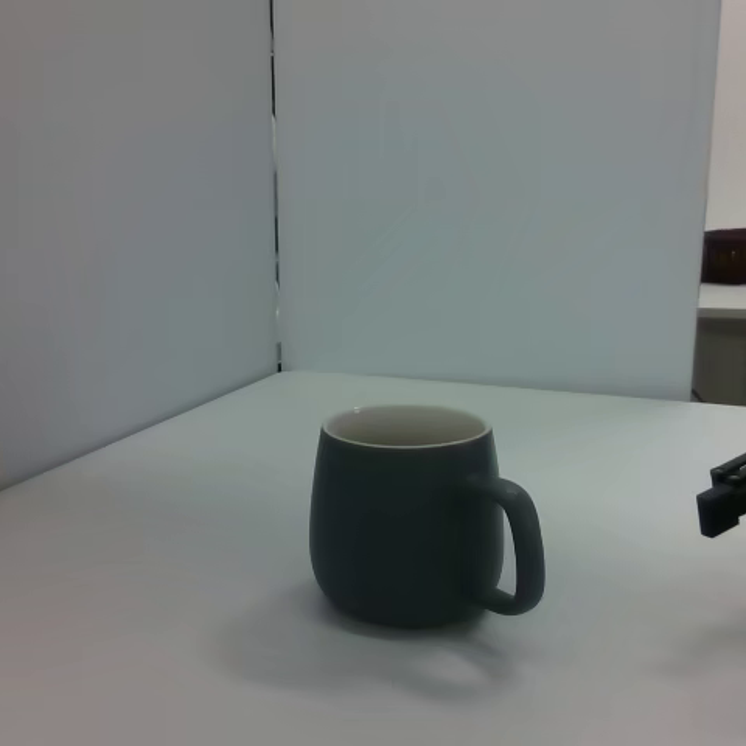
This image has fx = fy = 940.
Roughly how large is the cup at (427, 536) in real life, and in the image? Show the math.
Actual size ≈ 11.1 cm
Opposite edges: (427, 407), (427, 627)
Size in pixels = 627 - 407 = 220 px
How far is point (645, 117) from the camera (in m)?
0.790
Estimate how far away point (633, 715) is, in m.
0.368
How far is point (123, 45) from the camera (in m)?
0.703
